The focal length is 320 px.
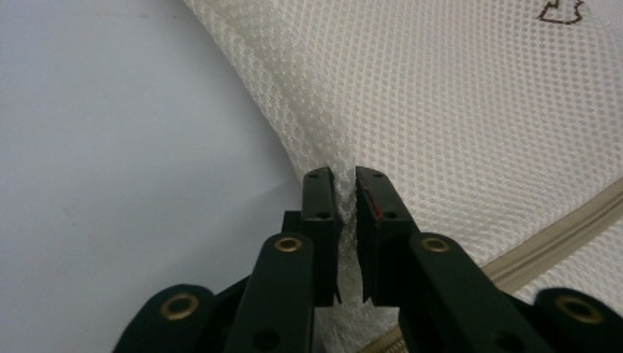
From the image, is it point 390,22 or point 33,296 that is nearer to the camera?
point 33,296

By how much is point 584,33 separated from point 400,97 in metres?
0.128

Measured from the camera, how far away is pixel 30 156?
0.374ft

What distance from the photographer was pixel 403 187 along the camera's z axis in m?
0.133

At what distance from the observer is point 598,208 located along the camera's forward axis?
0.522ft

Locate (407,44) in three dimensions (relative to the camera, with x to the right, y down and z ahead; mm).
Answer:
(52, -72, 173)

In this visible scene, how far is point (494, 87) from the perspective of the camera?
7.02 inches

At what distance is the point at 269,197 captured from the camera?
12.6 centimetres

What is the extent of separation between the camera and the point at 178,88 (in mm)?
138

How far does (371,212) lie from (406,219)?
0.010m

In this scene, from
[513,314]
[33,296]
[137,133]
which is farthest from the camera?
[137,133]

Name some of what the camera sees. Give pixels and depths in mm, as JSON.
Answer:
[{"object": "zipper", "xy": [559, 236], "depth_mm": 146}]

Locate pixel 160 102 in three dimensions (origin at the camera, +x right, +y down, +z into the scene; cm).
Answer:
(-6.3, -3.1, 13.3)

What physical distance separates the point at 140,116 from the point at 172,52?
1.42 inches

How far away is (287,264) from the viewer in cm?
6.5

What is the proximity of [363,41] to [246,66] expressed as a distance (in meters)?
0.076

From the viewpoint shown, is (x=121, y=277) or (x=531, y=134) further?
(x=531, y=134)

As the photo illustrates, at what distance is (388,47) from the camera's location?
0.169 metres
